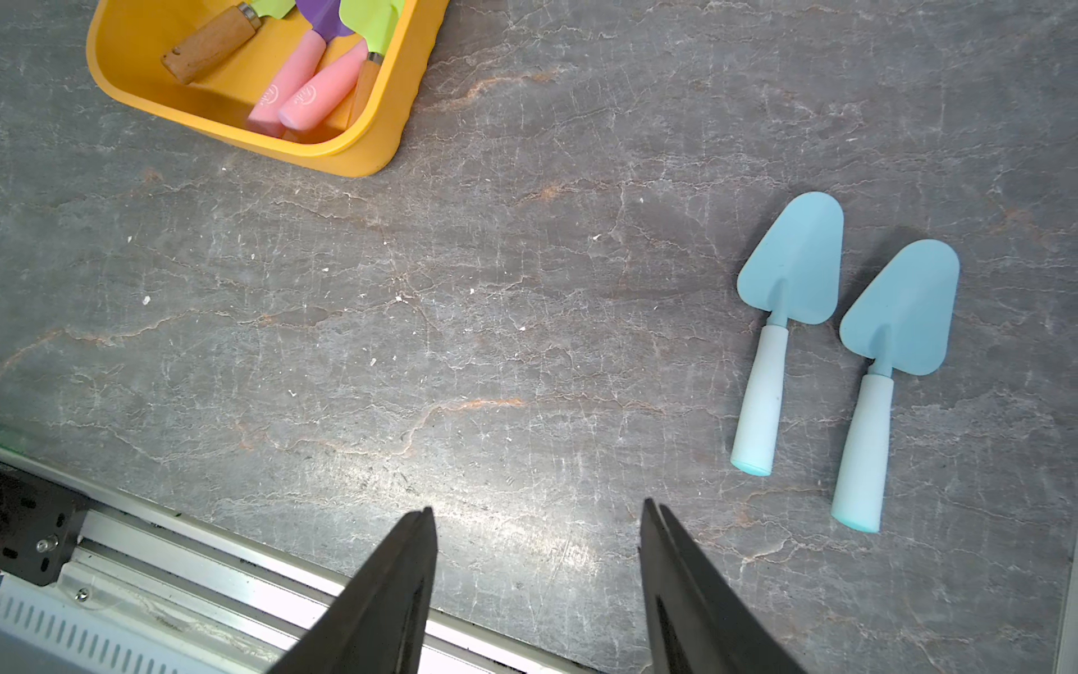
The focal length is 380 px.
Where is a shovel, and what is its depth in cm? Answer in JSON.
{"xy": [896, 324], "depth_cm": 28.2}
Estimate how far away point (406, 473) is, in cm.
31.2
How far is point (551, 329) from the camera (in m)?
0.31
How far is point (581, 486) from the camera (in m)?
0.30
